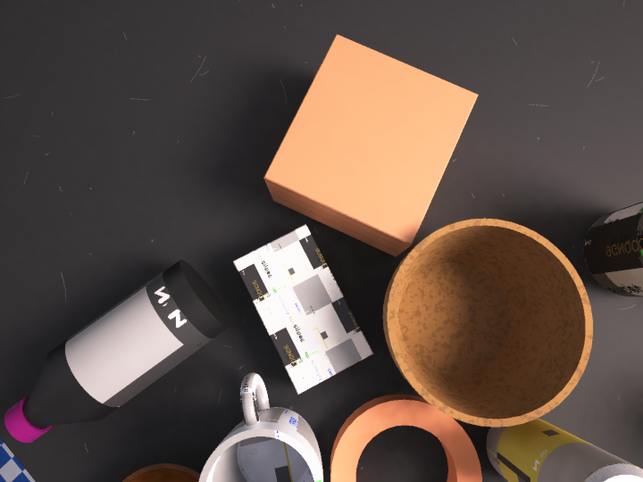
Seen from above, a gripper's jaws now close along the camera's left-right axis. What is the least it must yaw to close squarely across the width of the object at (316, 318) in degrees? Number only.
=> 27
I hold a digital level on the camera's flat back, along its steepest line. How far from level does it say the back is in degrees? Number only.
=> 9
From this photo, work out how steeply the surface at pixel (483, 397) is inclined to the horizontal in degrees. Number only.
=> 78
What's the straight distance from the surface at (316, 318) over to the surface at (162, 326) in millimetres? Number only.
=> 111
